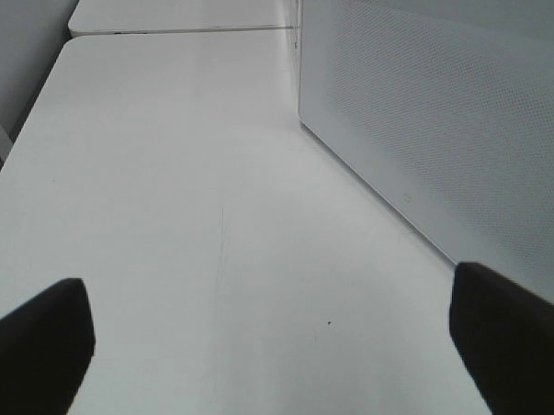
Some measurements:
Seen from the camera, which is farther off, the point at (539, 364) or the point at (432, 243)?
the point at (432, 243)
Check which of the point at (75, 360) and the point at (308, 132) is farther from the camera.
the point at (308, 132)
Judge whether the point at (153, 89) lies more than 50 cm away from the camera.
yes
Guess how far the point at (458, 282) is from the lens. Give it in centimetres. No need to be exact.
approx. 12 cm
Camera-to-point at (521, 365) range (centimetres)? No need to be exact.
approx. 9 cm
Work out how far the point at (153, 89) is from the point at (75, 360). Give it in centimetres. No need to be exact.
approx. 55 cm
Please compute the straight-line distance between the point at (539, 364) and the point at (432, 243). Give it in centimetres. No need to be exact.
approx. 36 cm
